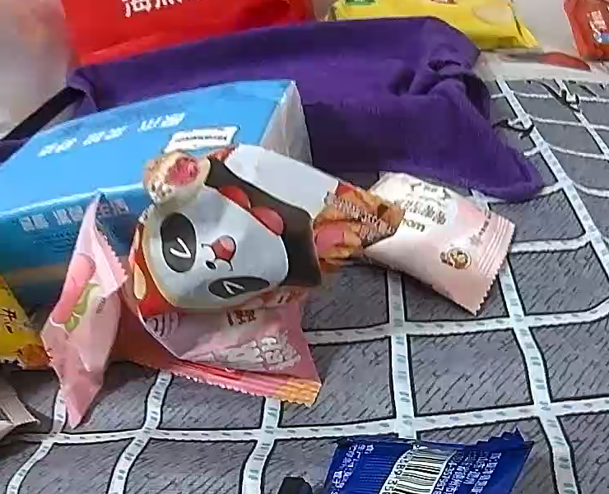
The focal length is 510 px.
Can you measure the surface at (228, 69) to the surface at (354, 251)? 34.6 cm.
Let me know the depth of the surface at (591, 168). 23.0 cm.
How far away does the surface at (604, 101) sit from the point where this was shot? 29.3 cm.
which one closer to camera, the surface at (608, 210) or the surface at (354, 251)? The surface at (354, 251).
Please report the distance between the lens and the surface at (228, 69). 42.8 cm.
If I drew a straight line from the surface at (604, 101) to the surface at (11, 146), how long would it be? 42.7 cm.
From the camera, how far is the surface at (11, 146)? 34.6 cm.
